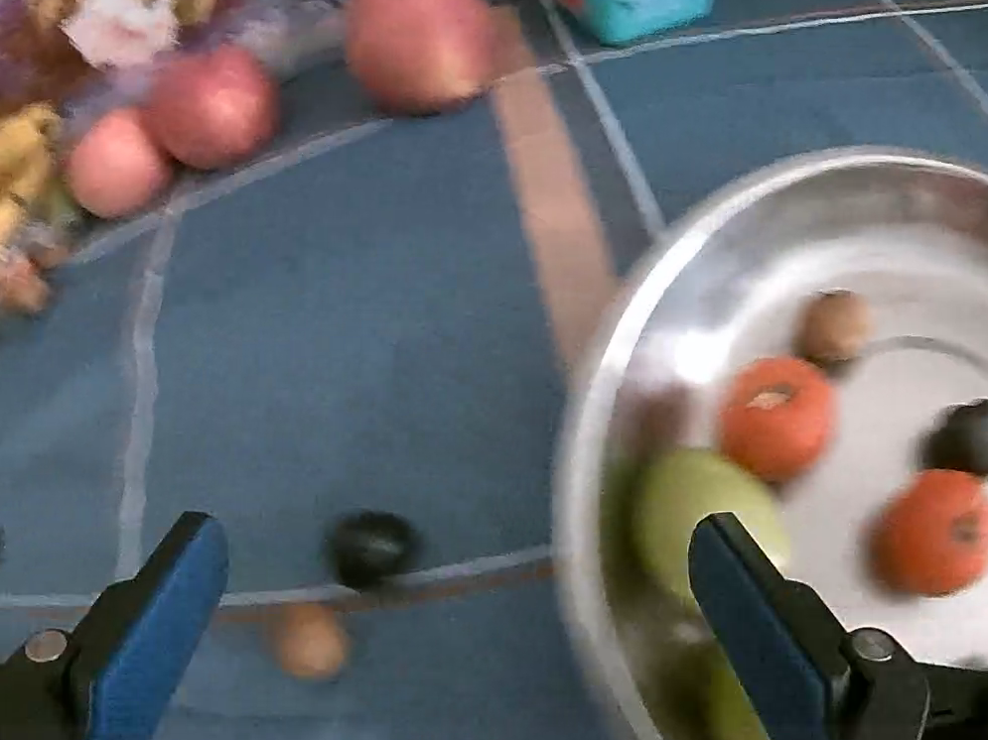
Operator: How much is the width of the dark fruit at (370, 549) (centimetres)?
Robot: 2.8 centimetres
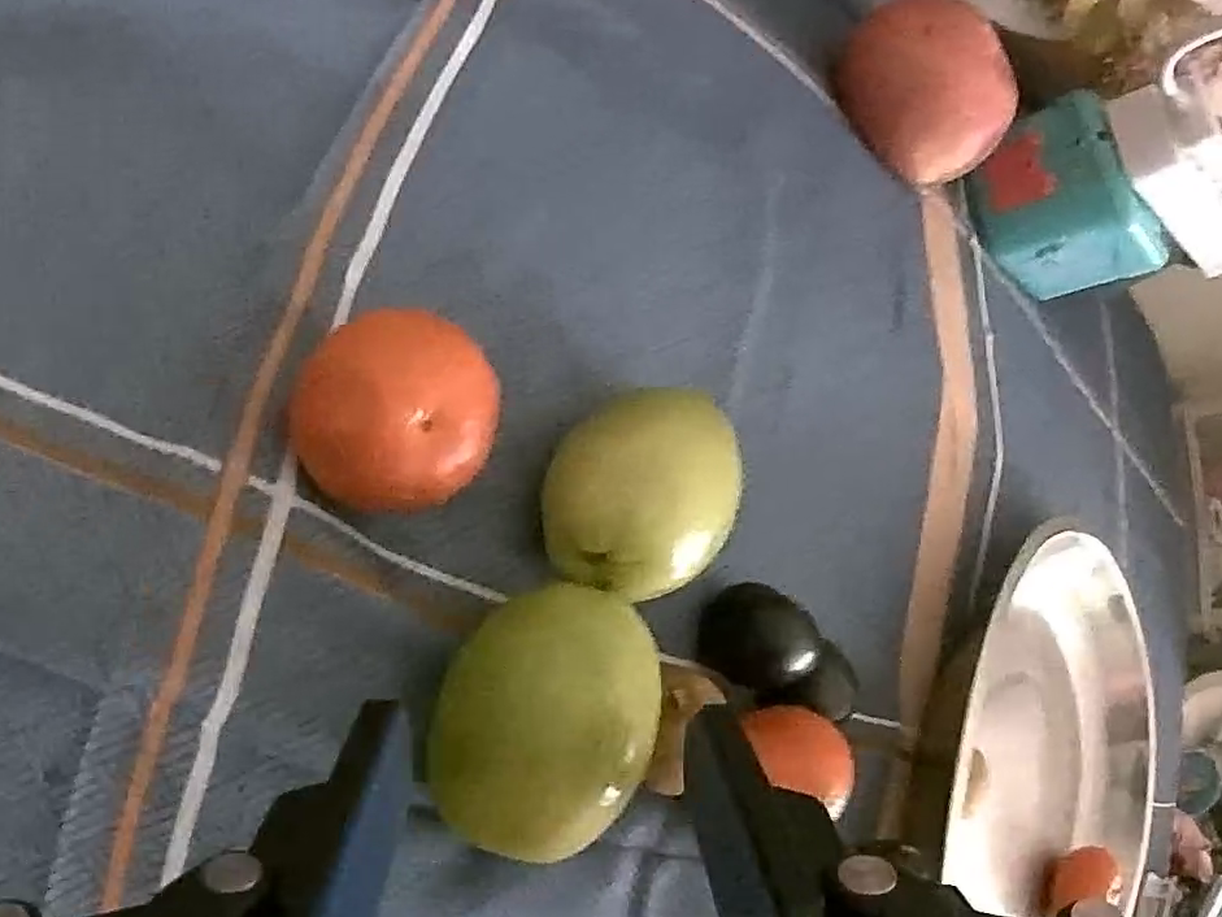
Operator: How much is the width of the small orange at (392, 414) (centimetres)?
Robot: 3.6 centimetres
